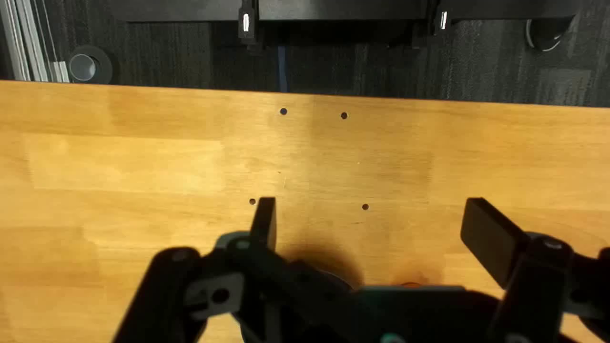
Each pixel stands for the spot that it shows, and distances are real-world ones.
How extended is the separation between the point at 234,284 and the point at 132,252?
465 mm

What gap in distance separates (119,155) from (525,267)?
495mm

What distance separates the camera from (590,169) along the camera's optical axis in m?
0.477

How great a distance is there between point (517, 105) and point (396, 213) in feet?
0.695

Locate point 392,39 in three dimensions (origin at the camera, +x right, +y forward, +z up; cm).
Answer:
(29.2, 117.9, 45.1)

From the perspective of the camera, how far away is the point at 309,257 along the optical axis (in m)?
0.509

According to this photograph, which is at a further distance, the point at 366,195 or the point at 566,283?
the point at 366,195

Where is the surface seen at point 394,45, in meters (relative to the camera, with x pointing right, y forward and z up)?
(0.298, 1.183, 0.433)

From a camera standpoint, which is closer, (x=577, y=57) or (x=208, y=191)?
(x=208, y=191)

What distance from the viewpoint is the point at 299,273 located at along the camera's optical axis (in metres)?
0.093

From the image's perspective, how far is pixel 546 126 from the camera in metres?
0.464

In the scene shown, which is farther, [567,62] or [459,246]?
[567,62]

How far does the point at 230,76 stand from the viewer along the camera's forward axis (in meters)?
1.215

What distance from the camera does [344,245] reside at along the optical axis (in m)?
0.505

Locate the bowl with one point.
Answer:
(337, 277)

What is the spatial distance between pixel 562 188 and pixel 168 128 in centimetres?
54.3

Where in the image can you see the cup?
(411, 285)

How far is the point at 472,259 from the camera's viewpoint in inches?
20.04

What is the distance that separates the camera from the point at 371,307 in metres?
0.080
